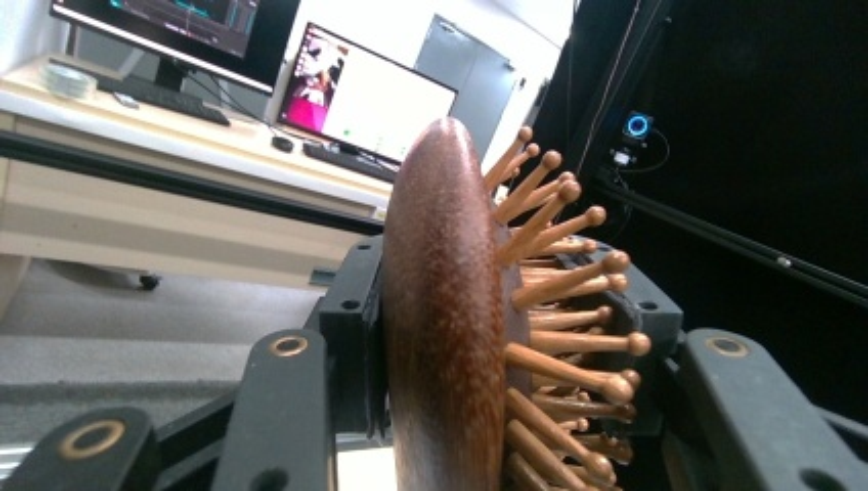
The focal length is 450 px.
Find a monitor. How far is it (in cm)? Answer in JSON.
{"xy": [359, 99], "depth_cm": 164.6}
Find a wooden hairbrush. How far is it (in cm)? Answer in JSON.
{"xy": [496, 389], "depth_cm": 6.8}
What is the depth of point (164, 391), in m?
1.298
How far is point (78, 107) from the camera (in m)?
1.002
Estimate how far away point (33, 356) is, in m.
1.218
